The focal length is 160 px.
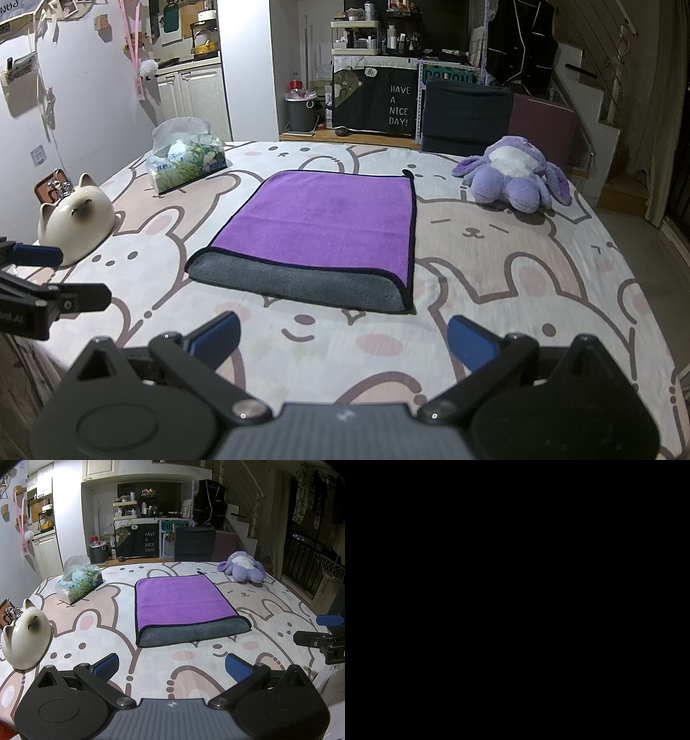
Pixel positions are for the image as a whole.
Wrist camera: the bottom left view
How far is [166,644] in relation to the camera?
0.364 meters

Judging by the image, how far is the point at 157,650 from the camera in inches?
13.79

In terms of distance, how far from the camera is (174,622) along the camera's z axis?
1.372ft

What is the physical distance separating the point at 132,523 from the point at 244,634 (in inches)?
82.27

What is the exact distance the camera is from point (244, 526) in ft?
6.554

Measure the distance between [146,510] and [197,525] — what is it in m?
0.728

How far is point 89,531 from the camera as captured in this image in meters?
1.845

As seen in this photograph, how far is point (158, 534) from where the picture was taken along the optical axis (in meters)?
2.003

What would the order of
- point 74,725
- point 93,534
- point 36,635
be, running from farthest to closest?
1. point 93,534
2. point 36,635
3. point 74,725

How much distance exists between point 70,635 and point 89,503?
7.537 feet

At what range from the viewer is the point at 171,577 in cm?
61.3

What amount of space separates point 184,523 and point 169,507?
0.460 metres

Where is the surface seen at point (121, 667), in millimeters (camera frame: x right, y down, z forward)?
(-104, 103, 310)

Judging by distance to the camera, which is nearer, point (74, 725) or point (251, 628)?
point (74, 725)

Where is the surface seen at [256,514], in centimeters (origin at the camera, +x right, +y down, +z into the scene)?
(131.8, -161.0, 189.3)

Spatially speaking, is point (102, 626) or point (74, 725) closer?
point (74, 725)

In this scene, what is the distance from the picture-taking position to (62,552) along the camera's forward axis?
1.762 m
